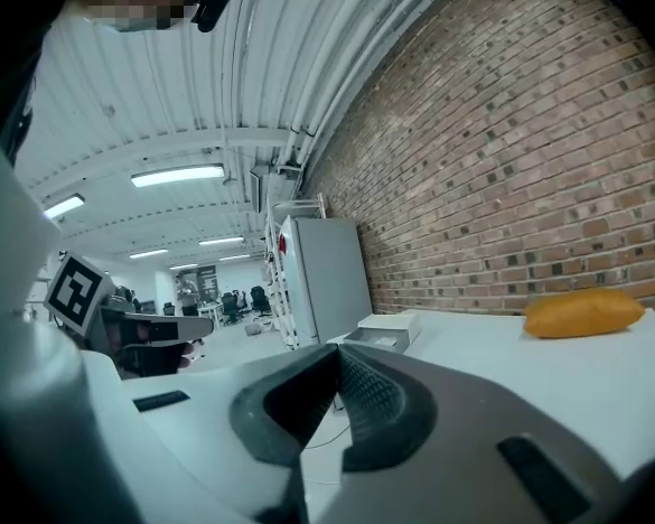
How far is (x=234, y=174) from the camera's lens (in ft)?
7.61

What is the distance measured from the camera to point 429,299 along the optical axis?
2.856 ft

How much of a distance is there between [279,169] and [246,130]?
0.62 metres

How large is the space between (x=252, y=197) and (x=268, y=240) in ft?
2.98

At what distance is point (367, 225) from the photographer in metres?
1.30

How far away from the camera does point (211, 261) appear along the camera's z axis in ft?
13.49

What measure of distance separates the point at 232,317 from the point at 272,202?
419.2 centimetres

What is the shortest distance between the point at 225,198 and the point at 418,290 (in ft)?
11.79

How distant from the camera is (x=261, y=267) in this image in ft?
14.68

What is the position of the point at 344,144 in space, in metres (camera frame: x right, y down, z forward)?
(0.145, -1.100, 1.408)

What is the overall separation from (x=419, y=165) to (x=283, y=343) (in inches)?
121.54

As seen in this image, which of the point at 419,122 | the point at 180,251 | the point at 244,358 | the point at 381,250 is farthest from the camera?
the point at 180,251

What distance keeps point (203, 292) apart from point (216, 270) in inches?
29.97

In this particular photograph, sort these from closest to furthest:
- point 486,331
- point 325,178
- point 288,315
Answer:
1. point 486,331
2. point 288,315
3. point 325,178

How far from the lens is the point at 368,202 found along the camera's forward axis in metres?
1.24

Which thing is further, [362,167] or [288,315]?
[288,315]

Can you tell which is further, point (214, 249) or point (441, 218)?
point (214, 249)

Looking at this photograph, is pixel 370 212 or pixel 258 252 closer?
pixel 370 212

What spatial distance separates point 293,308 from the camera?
139.8cm

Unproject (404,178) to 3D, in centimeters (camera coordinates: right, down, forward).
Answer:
(45.7, -50.4, 90.0)

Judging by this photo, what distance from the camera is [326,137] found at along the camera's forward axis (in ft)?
5.55

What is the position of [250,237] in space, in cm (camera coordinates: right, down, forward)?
(-203.7, -63.3, 427.9)

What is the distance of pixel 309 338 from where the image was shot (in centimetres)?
110.5
